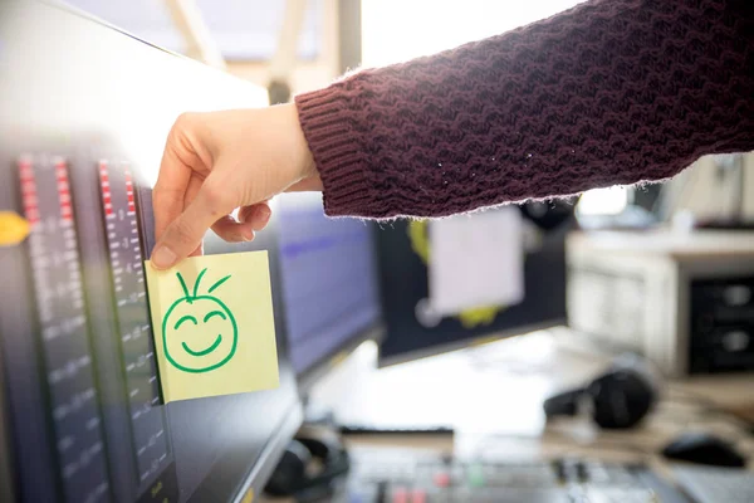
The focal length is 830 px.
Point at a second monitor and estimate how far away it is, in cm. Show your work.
Pixel: (326, 284)
Edges: (318, 194), (326, 370)
Apparent size = sqrt((326 - 318)^2 + (370 - 194)^2) = 176 px
Physical size ≈ 30.3 cm
Depth = focal length * physical size / apparent size = 830 * 30.3 / 176 = 142.9 cm
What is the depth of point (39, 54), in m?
0.758
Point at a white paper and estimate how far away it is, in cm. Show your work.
Pixel: (476, 260)
Edges: (437, 312), (517, 209)
Apparent size = sqrt((517 - 437)^2 + (312 - 209)^2) = 130 px
Physical size ≈ 26.4 cm
Depth = focal length * physical size / apparent size = 830 * 26.4 / 130 = 168.6 cm
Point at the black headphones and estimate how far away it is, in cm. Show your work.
Pixel: (611, 395)
Edges: (544, 413), (657, 382)
Apparent size = sqrt((657 - 544)^2 + (413 - 382)^2) = 117 px
Physical size ≈ 21.6 cm
Depth = focal length * physical size / apparent size = 830 * 21.6 / 117 = 153.2 cm
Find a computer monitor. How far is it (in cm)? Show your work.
Pixel: (468, 325)
Edges: (385, 312), (563, 259)
Apparent size = sqrt((563 - 385)^2 + (312 - 259)^2) = 186 px
Physical size ≈ 36.8 cm
Depth = focal length * physical size / apparent size = 830 * 36.8 / 186 = 164.2 cm
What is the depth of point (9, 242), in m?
0.717
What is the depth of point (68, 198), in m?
0.771
